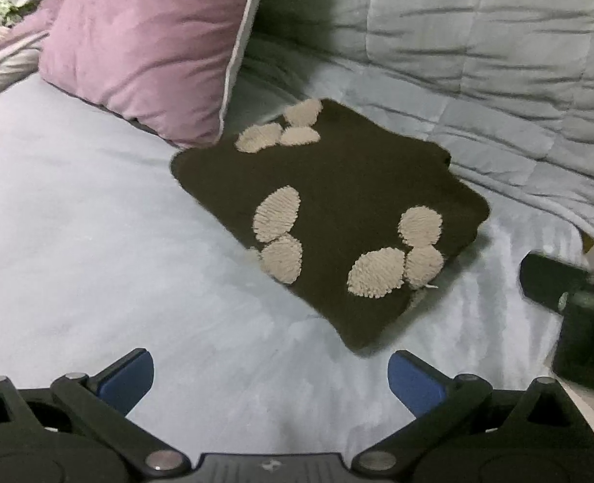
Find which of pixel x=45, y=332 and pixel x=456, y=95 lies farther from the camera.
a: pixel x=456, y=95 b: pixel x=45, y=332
a
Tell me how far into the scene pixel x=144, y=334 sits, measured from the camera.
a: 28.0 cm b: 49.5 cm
a
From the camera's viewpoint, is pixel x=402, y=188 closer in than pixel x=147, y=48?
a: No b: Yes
b
